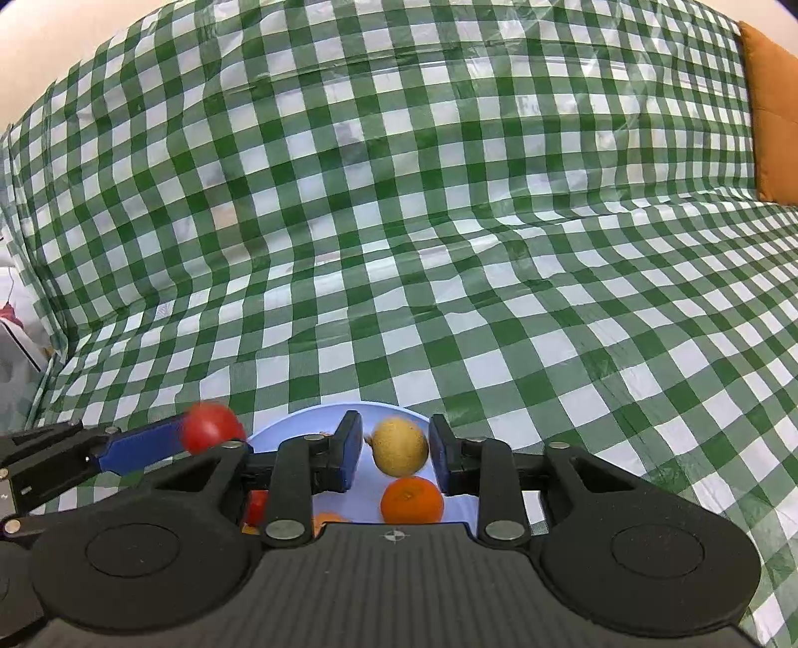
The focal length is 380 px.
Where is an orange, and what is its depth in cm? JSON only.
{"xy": [412, 501], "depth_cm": 19.8}
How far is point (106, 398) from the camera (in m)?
0.336
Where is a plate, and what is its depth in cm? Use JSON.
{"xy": [309, 419], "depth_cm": 26.6}
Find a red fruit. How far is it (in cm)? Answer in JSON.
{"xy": [212, 429], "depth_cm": 15.0}
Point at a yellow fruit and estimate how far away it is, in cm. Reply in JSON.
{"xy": [399, 446], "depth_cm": 12.3}
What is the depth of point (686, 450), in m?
0.203
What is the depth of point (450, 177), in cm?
45.4
